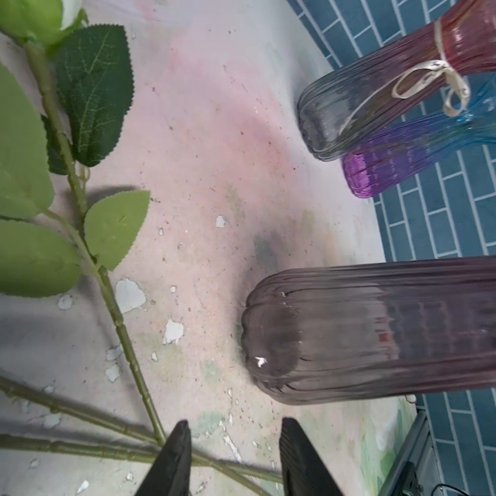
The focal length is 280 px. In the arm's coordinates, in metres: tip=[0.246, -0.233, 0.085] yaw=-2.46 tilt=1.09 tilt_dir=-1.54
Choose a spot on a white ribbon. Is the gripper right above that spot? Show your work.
White ribbon: at (439, 67)
Going straight down, the gripper lands at: (116, 412)
Error right in the image ≈ 0.232 m
Error up in the image ≈ 0.304 m
Image right, in the arm's axes = (cos(yaw), sin(yaw)) = (cos(-2.46), sin(-2.46)) = (-0.777, -0.630)
Image up, in the arm's axes = (-sin(yaw), cos(yaw)) = (0.630, -0.777)
Move = error right × image right + error up × image up = 0.232 × (-0.777, -0.630) + 0.304 × (0.630, -0.777) = (0.011, -0.382) m
New position = tip + move = (0.246, -0.233) + (0.011, -0.382) = (0.257, -0.615) m
Length of the move = √(0.011² + (-0.382)²) = 0.382 m
Lined up (within 0.02 m)? 0.382 ≥ 0.02, so no
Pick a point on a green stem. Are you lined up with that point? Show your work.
Green stem: at (34, 50)
Going straight down, the gripper lands at: (116, 412)
Error right in the image ≈ -0.068 m
Error up in the image ≈ 0.151 m
Image right, in the arm's axes = (cos(yaw), sin(yaw)) = (cos(-2.46), sin(-2.46)) = (-0.777, -0.630)
Image up, in the arm's axes = (-sin(yaw), cos(yaw)) = (0.630, -0.777)
Move = error right × image right + error up × image up = -0.068 × (-0.777, -0.630) + 0.151 × (0.630, -0.777) = (0.148, -0.074) m
New position = tip + move = (0.246, -0.233) + (0.148, -0.074) = (0.394, -0.307) m
Length of the move = √(0.148² + (-0.074)²) = 0.165 m
Lined up (within 0.02 m)? 0.165 ≥ 0.02, so no
